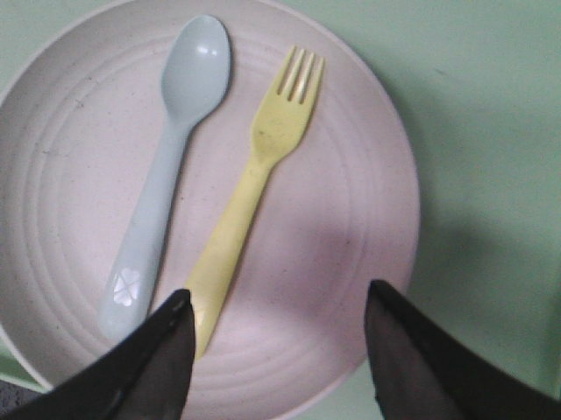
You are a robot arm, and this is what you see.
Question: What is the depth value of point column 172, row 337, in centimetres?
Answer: 9.0 cm

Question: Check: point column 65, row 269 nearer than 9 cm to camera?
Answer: No

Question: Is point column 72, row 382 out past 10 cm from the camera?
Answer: No

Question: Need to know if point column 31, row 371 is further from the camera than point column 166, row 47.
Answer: No

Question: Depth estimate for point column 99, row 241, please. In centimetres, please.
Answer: 21.0 cm

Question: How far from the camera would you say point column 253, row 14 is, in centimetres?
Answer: 21.0 cm

